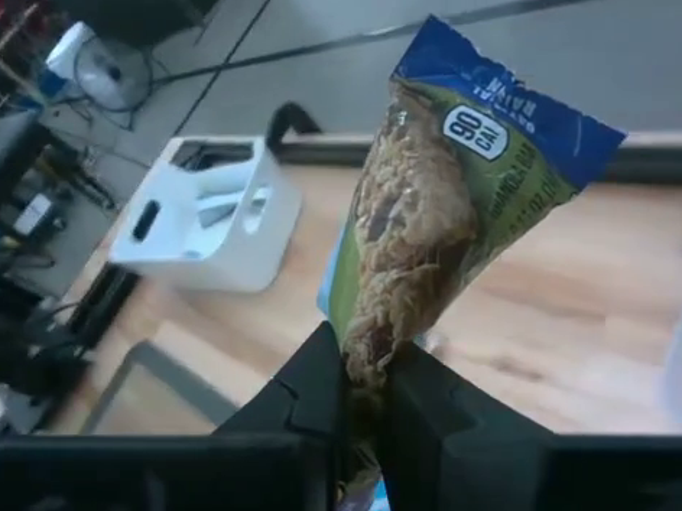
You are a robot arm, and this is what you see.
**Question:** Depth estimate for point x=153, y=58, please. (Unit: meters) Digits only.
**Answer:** 3.609

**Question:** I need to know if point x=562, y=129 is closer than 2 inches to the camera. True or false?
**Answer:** False.

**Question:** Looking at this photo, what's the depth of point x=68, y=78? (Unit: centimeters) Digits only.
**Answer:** 313.0

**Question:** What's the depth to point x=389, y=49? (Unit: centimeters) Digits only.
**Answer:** 204.1

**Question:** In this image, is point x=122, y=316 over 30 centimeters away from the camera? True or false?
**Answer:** True.

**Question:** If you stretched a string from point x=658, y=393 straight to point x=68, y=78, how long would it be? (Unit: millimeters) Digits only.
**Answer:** 3773

